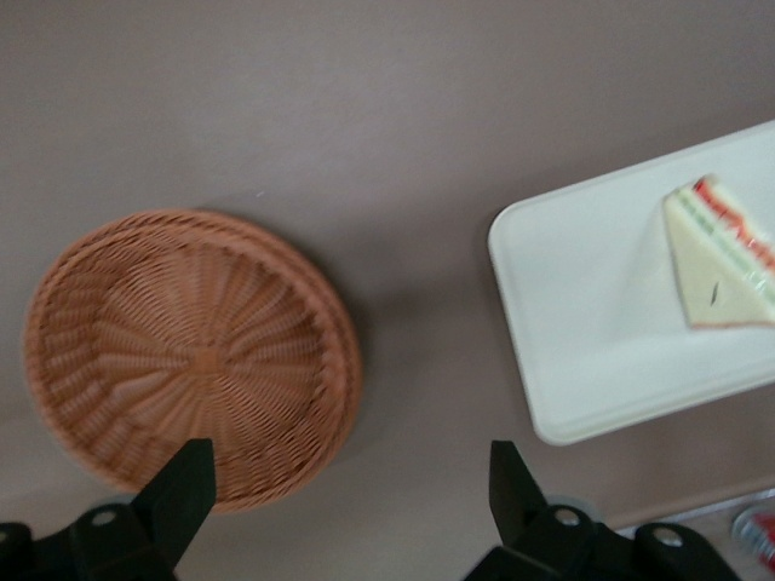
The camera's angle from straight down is 15°.
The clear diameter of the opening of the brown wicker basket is 26.8 cm.
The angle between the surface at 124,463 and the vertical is 30°.
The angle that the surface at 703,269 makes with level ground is 77°.
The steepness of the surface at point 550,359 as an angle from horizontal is 1°.
